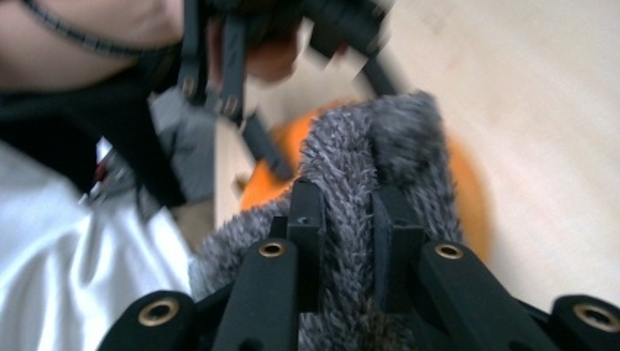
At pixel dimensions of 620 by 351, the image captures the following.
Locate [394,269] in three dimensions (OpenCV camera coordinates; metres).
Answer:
(0.019, 0.021, 0.072)

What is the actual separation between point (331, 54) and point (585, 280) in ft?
0.62

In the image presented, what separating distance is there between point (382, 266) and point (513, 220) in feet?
0.56

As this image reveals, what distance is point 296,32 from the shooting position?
197 mm

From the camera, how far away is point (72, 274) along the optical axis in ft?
0.89

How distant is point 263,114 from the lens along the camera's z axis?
1.088 ft

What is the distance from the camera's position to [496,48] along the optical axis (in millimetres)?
303

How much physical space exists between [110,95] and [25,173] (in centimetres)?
11.6

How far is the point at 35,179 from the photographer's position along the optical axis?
0.33m

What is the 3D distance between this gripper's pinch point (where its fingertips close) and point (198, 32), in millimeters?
110

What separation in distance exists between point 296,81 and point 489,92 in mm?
191

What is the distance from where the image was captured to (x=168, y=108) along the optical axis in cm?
166.3

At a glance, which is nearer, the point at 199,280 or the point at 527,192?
the point at 199,280

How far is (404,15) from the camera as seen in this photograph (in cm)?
37.9

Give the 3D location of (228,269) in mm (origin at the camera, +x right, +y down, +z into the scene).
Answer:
(-22, 25, 85)

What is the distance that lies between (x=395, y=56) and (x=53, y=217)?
0.39 m

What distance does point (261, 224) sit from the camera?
3.58 inches

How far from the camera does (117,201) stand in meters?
1.30

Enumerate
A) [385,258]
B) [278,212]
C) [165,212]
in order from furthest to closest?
[165,212]
[278,212]
[385,258]

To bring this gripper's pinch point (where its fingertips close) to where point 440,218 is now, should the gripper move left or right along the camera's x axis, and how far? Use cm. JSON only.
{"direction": "right", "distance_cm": 2.9}

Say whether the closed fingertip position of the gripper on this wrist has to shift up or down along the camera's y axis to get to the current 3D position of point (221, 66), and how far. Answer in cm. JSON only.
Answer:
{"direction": "up", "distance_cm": 6.4}

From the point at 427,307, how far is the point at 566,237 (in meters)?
0.18

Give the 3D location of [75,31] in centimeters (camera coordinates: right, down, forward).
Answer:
(-22.0, -13.5, 29.6)

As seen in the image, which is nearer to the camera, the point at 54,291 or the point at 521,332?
the point at 521,332

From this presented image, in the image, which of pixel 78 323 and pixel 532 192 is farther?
pixel 78 323

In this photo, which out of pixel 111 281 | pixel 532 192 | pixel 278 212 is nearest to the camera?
pixel 278 212

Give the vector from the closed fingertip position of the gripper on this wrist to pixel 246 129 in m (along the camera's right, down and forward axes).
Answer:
(-0.041, -0.030, 0.047)
